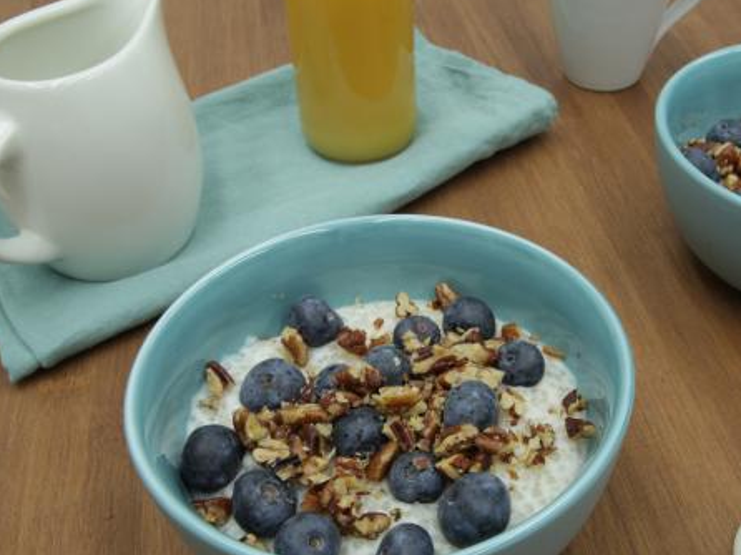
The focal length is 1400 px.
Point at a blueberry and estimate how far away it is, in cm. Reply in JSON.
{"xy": [474, 509], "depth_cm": 34.4}
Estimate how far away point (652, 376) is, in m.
0.428
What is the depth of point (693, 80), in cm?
47.8
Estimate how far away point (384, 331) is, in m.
0.419
